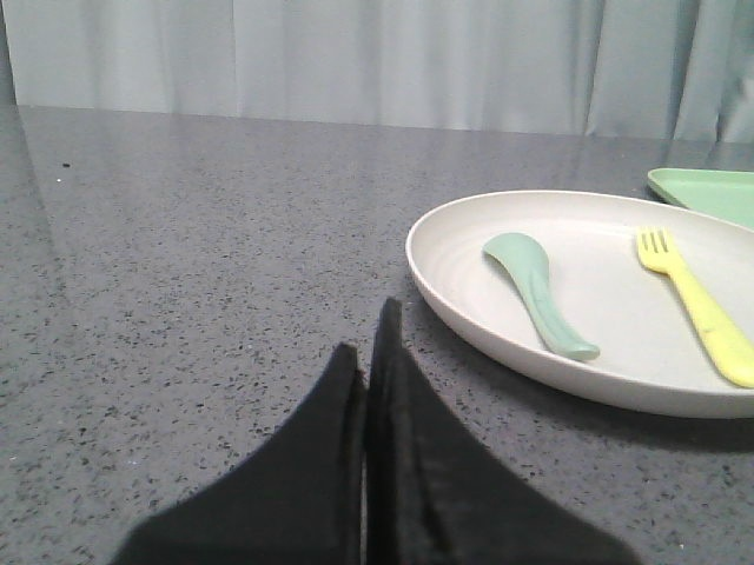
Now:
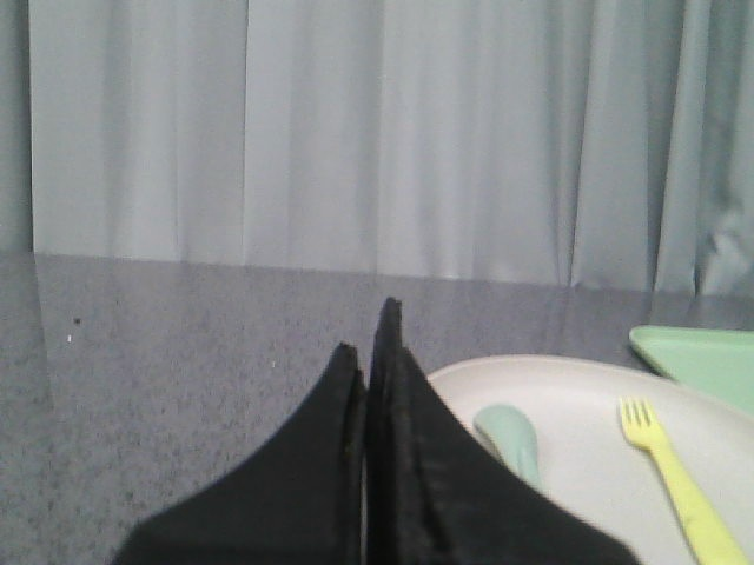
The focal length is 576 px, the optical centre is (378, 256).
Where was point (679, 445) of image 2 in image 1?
[697, 270]
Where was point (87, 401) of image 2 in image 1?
[81, 234]
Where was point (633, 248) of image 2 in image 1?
[655, 92]
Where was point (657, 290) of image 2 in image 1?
[677, 137]
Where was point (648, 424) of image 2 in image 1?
[666, 251]
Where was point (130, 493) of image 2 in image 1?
[129, 312]
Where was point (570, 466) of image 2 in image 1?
[583, 289]
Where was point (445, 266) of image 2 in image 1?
[454, 118]
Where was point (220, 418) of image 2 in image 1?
[220, 249]
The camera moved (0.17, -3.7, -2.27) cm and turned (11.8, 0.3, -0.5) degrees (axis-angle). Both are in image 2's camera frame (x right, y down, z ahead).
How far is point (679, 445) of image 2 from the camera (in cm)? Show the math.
In image 1: (697, 270)
Lens distortion: small
Without the rotation = (697, 270) rotated by (-11.8, -0.3, 0.5) degrees = (701, 394)
Parallax in y = 394 − 445 = -51 px
Pixels from centre = 394 − 256 = 138 px
Depth = (focal length × move down − pixels from centre × move ahead) / parallax = (576 × (-3.7) − 138 × (-2.27)) / (-51) = (-2131.2 − (-313.26)) / (-51) = -1817.94 / (-51) = 35.6 cm
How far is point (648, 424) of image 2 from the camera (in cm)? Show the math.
In image 1: (666, 251)
Lens distortion: small
Without the rotation = (666, 251) rotated by (-11.8, -0.3, 0.5) degrees = (668, 374)
Parallax in y = 374 − 424 = -50 px
Pixels from centre = 374 − 256 = 118 px
Depth = (focal length × move down − pixels from centre × move ahead) / parallax = (576 × (-3.7) − 118 × (-2.27)) / (-50) = (-2131.2 − (-267.86)) / (-50) = -1863.34 / (-50) = 37.3 cm
